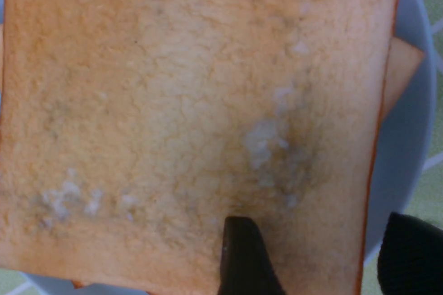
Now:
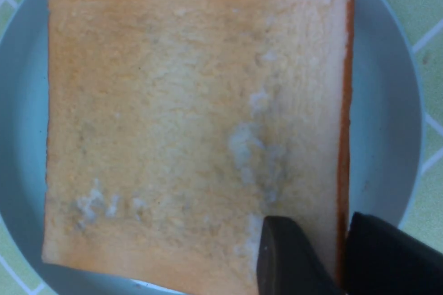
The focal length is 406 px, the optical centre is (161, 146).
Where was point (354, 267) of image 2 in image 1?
on the gripper
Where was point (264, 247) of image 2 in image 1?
on the gripper
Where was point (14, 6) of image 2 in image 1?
out of view
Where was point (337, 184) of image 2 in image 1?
moved
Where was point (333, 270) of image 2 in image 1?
on the gripper
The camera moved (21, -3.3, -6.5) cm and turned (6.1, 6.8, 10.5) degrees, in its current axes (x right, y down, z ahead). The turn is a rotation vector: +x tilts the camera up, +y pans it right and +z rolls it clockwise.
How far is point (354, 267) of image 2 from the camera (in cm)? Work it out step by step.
Match in image 1: it moves with the camera, so can't triangulate
Depth ≈ 10.7 cm
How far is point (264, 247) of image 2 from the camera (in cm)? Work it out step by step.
Match in image 1: it moves with the camera, so can't triangulate
Depth ≈ 11.2 cm
